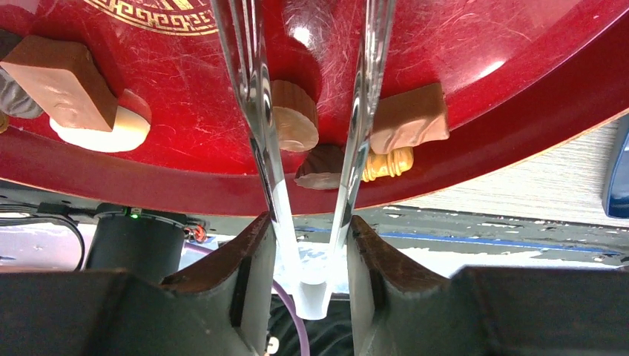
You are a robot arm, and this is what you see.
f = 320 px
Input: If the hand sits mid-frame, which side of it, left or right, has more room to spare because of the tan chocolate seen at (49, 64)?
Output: right
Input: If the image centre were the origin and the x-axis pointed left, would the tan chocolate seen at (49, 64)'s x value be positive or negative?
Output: positive
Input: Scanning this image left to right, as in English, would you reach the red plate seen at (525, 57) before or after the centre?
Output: after
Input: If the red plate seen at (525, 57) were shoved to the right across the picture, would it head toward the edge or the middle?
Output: the edge
